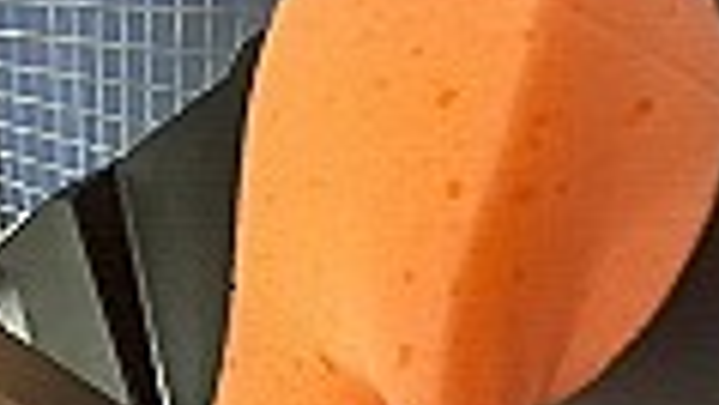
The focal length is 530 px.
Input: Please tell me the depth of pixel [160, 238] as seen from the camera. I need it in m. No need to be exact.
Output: ~0.42 metres
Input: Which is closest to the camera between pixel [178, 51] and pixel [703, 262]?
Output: pixel [703, 262]
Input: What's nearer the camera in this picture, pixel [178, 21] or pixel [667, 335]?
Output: pixel [667, 335]
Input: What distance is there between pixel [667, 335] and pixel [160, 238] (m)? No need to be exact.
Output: ~0.35 metres
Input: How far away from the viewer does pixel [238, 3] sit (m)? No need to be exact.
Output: ~0.63 metres
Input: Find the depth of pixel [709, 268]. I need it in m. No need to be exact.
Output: ~0.20 metres
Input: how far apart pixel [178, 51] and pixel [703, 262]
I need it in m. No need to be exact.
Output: ~0.65 metres
